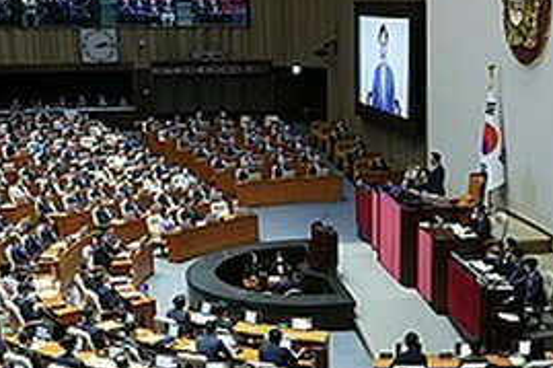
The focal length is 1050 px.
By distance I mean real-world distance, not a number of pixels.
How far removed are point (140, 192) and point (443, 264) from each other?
9.25m

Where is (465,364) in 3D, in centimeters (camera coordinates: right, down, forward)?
(238, 227, 1293)

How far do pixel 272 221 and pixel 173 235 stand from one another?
455cm

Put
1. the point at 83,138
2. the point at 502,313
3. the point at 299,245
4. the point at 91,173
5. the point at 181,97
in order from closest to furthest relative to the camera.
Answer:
1. the point at 502,313
2. the point at 299,245
3. the point at 91,173
4. the point at 83,138
5. the point at 181,97

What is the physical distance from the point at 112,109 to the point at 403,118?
14576 millimetres

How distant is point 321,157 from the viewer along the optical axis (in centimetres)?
3211

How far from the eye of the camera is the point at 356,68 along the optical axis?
3263 cm

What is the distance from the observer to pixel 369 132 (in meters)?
33.2

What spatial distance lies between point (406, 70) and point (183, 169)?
6.61 m

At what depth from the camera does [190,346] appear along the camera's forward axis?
46.5 ft

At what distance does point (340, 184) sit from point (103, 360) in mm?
15140

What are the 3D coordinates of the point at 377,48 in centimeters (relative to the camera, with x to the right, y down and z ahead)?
(286, -381, 2986)

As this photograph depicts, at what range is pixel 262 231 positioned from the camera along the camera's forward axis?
24.8 metres

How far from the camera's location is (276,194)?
90.3 ft

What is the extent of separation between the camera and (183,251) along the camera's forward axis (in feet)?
72.1

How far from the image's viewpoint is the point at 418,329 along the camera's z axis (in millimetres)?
16332

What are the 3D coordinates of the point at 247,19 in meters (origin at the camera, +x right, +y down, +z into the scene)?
(-1.02, -5.98, 39.15)

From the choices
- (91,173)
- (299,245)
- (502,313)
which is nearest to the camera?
(502,313)

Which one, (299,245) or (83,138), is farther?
(83,138)

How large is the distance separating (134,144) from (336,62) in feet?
31.3

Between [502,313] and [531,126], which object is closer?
[502,313]

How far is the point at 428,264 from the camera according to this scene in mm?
17387

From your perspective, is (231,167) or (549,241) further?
(231,167)
